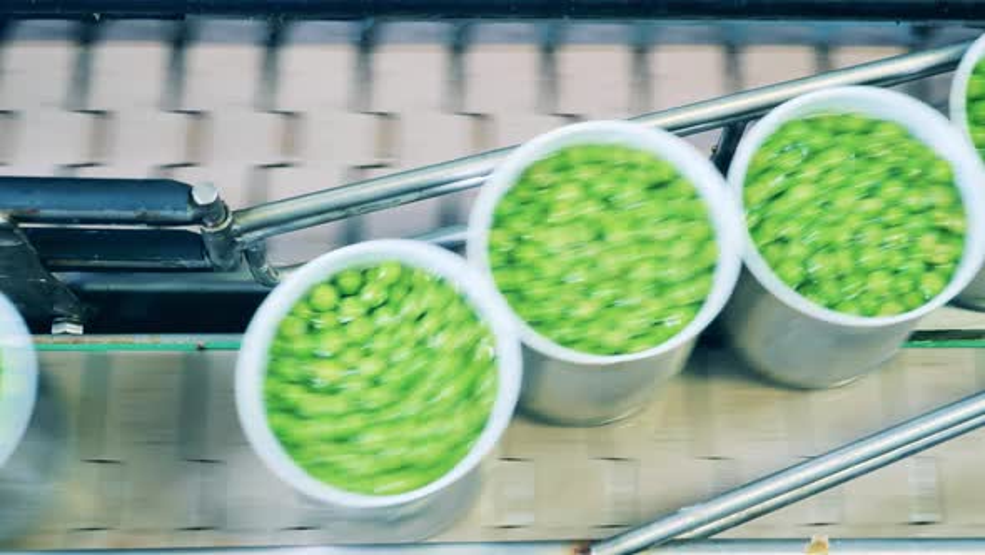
[request] What's the depth of the metal pipe at (x=483, y=164) in this frame? A rough figure will do. Reply in plain English.
[reply] The range from the camera to the metal pipe at (x=483, y=164) is 403mm.
[request] Could you tell me the width of the can filled with peas at (x=605, y=263)? A rough figure will do. Reply in plain English.
[reply] The can filled with peas at (x=605, y=263) measures 75mm across.
[request] What's the depth of the can filled with peas at (x=605, y=263) in this frame? A rough figure will do. Reply in plain English.
[reply] The can filled with peas at (x=605, y=263) has a depth from the camera of 387mm.
